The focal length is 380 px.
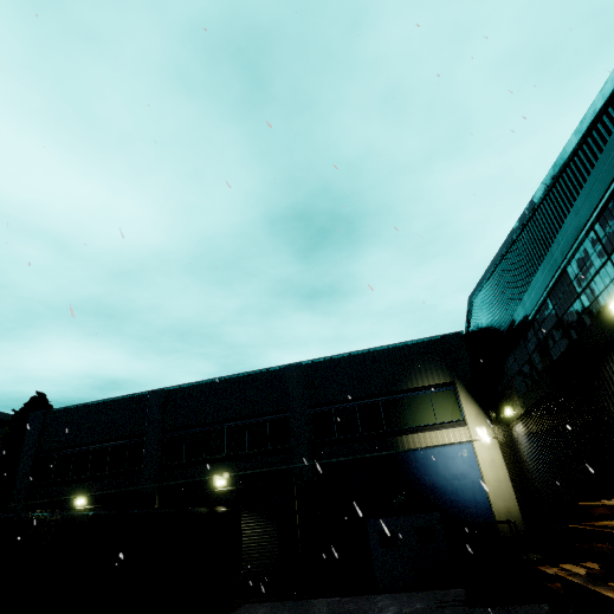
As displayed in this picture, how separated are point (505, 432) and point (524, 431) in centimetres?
247

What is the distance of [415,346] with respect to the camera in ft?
61.3

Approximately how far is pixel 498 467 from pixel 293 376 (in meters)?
9.89

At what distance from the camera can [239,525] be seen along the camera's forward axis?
638 inches

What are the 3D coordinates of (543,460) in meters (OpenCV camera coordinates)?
(7.40, 4.85, 11.68)

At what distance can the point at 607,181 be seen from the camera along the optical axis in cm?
652

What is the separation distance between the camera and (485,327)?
1514cm

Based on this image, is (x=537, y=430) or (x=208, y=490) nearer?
(x=537, y=430)

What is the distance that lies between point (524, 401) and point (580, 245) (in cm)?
645

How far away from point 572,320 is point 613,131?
419 cm

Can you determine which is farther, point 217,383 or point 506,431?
point 217,383

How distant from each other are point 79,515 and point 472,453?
14.4 metres

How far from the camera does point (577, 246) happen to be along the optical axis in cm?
791

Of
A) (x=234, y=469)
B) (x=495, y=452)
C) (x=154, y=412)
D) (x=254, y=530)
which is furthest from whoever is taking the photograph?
(x=154, y=412)

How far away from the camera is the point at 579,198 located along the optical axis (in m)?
7.39

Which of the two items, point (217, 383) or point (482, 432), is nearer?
point (482, 432)

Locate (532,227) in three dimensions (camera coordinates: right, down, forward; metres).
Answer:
(5.56, -1.92, 9.51)

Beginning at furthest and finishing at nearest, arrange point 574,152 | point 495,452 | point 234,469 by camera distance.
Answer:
point 234,469 → point 495,452 → point 574,152

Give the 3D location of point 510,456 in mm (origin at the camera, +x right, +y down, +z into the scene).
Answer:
(8246, 6102, 15137)

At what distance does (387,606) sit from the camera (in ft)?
40.4

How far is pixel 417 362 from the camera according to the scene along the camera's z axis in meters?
18.3

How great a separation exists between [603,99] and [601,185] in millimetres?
1345

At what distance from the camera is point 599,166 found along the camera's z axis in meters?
6.66
